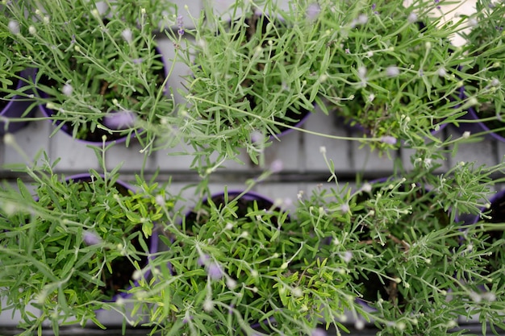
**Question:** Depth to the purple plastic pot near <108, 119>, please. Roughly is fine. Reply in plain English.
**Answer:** About 26 in from the camera.

